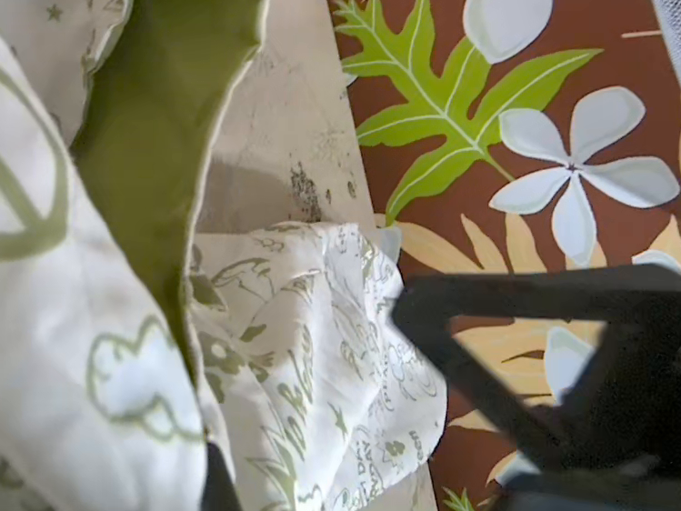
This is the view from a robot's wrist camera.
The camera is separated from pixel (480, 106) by 65 centimetres.
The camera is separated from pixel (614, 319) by 19 centimetres.
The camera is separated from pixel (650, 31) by 60 centimetres.
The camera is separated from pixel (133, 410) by 8 centimetres.
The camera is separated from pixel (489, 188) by 67 centimetres.
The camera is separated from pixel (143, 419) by 8 centimetres.
